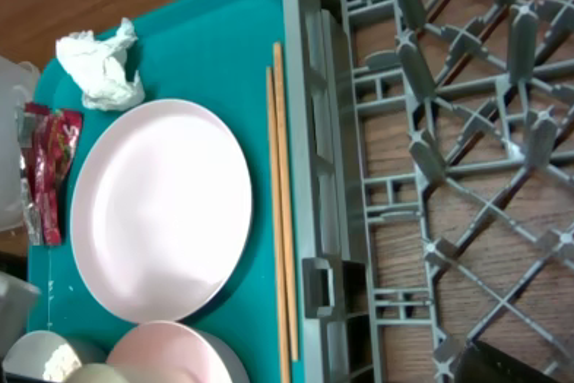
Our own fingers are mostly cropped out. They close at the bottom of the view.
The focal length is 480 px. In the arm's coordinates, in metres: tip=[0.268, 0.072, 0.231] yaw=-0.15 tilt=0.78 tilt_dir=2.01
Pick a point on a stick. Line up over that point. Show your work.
Stick: pixel (284, 192)
Where the gripper would land: (406, 311)
Offset right in the image ≈ -0.081 m
Offset up in the image ≈ 0.082 m
Image right, in the arm's axes = (cos(yaw), sin(yaw)) = (cos(-0.15), sin(-0.15)) = (0.989, -0.149)
Image up, in the arm's axes = (-sin(yaw), cos(yaw)) = (0.149, 0.989)
Move = offset right · image right + offset up · image up = -0.081 · (0.989, -0.149) + 0.082 · (0.149, 0.989) = (-0.068, 0.093) m
New position = tip + move = (0.268, 0.072) + (-0.068, 0.093) = (0.200, 0.165) m
Distance to move = √((-0.068)² + 0.093²) = 0.115 m
Lined up to begin with (within 0.02 m)? 0.115 ≥ 0.02, so no
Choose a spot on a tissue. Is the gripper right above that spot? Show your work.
Tissue: pixel (92, 59)
Where the gripper would land: (406, 311)
Offset right in the image ≈ -0.253 m
Offset up in the image ≈ 0.215 m
Image right, in the arm's axes = (cos(yaw), sin(yaw)) = (cos(-0.15), sin(-0.15)) = (0.989, -0.149)
Image up, in the arm's axes = (-sin(yaw), cos(yaw)) = (0.149, 0.989)
Move = offset right · image right + offset up · image up = -0.253 · (0.989, -0.149) + 0.215 · (0.149, 0.989) = (-0.218, 0.250) m
New position = tip + move = (0.268, 0.072) + (-0.218, 0.250) = (0.050, 0.322) m
Distance to move = √((-0.218)² + 0.250²) = 0.332 m
Lined up (within 0.02 m)? 0.332 ≥ 0.02, so no
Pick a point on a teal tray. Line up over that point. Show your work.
Teal tray: pixel (203, 48)
Where the gripper would land: (406, 311)
Offset right in the image ≈ -0.158 m
Offset up in the image ≈ 0.219 m
Image right, in the arm's axes = (cos(yaw), sin(yaw)) = (cos(-0.15), sin(-0.15)) = (0.989, -0.149)
Image up, in the arm's axes = (-sin(yaw), cos(yaw)) = (0.149, 0.989)
Move = offset right · image right + offset up · image up = -0.158 · (0.989, -0.149) + 0.219 · (0.149, 0.989) = (-0.124, 0.240) m
New position = tip + move = (0.268, 0.072) + (-0.124, 0.240) = (0.144, 0.312) m
Distance to move = √((-0.124)² + 0.240²) = 0.270 m
Lined up to begin with (within 0.02 m)? 0.270 ≥ 0.02, so no
